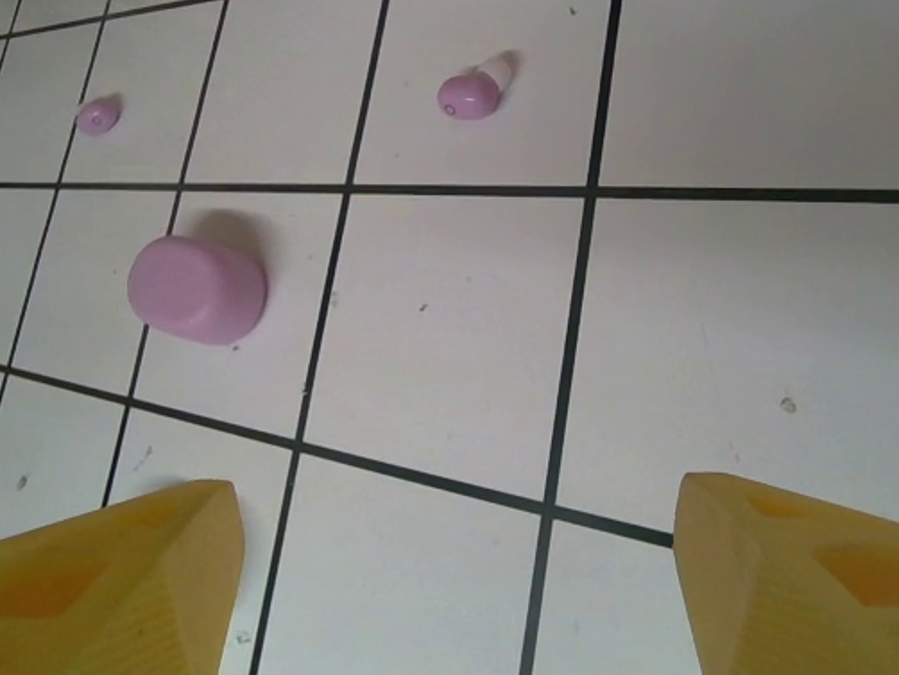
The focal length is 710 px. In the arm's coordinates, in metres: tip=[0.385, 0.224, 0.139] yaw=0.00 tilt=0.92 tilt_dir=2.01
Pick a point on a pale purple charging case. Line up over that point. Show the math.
Pale purple charging case: pixel (196, 289)
Where the gripper would land: (673, 504)
Gap right in the picture ≈ -0.164 m
Gap up in the picture ≈ 0.080 m
Picture right, in the arm's axes = (cos(yaw), sin(yaw)) = (cos(0.00), sin(0.00)) = (1.000, 0.000)
Picture up, in the arm's axes = (-sin(yaw), cos(yaw)) = (0.000, 1.000)
Move = gap right * picture right + gap up * picture up = -0.164 * (1.000, 0.000) + 0.080 * (0.000, 1.000) = (-0.164, 0.080) m
Goal = tip + move = (0.385, 0.224) + (-0.164, 0.080) = (0.221, 0.304) m
Length of the move = sqrt((-0.164)^2 + 0.080^2) = 0.182 m
Lined up already (within 0.02 m)? 0.182 >= 0.02, so no
